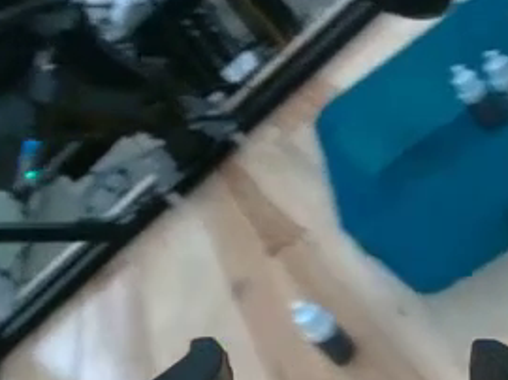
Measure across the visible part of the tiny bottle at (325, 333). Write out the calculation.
True size ~ 4.9 cm
Endpoints: (295, 303), (351, 359)
Size in the image = sqrt((351 - 295)**2 + (359 - 303)**2) = 79 px
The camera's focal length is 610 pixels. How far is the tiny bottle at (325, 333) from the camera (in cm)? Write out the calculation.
Depth = focal length * true size / size in the image = 610 * 4.9 / 79 = 37.8 cm
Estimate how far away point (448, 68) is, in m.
0.443
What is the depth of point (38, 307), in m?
0.782
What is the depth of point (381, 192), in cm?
46.0
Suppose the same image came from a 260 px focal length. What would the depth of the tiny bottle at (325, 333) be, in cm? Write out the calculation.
Depth = focal length * true size / size in the image = 260 * 4.9 / 79 = 16.1 cm
